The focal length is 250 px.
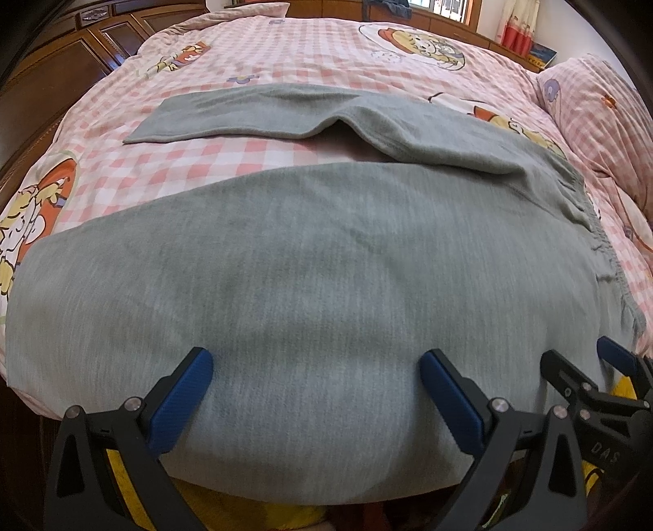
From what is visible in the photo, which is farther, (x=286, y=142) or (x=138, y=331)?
(x=286, y=142)

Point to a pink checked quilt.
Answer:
[286,61]

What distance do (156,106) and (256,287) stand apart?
0.349m

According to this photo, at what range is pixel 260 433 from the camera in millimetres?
87

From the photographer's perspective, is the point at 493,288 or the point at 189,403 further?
the point at 493,288

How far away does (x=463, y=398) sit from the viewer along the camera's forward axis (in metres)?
0.069

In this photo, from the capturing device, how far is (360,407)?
92mm

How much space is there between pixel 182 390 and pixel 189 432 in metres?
0.030

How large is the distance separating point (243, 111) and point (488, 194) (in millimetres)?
240

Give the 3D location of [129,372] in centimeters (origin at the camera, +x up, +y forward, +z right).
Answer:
(-4.5, 9.0, -9.0)

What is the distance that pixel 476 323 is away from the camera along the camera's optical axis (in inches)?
4.11

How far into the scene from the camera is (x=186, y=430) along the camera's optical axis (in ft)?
0.281

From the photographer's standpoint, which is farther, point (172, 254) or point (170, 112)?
point (170, 112)

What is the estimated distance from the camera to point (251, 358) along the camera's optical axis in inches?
3.88

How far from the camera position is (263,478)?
77 millimetres

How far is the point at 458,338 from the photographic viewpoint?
103mm

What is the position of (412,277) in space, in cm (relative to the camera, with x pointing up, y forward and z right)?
(0.1, 11.5, 4.7)

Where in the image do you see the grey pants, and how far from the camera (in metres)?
[309, 261], 0.118 metres
